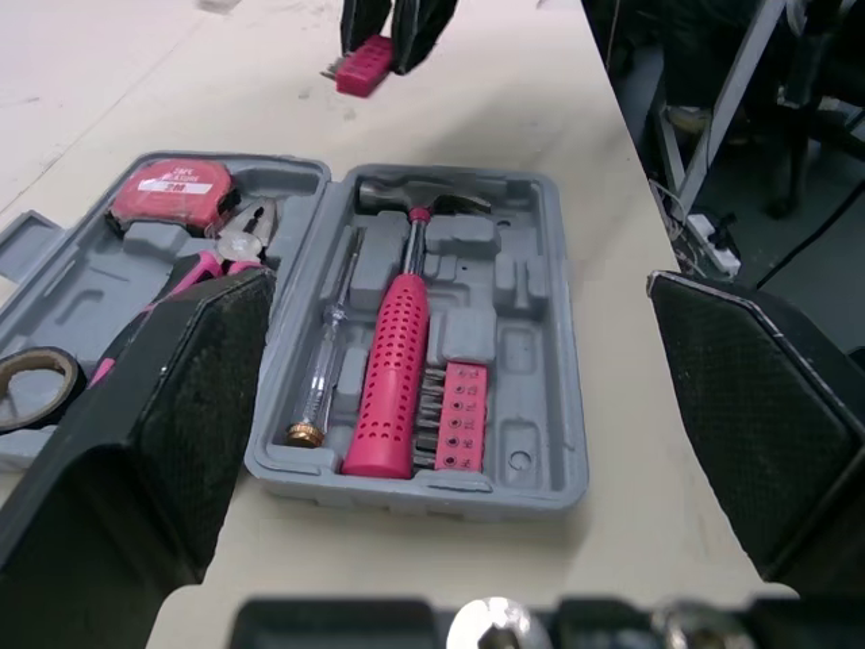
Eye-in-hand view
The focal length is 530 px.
the bit strip @ column 458, row 414 how wide
Report lengths in millimeters.
Approximately 16 millimeters
Where along the depth axis is the bit strip @ column 458, row 414, counting from the camera (millimeters)?
Approximately 199 millimeters
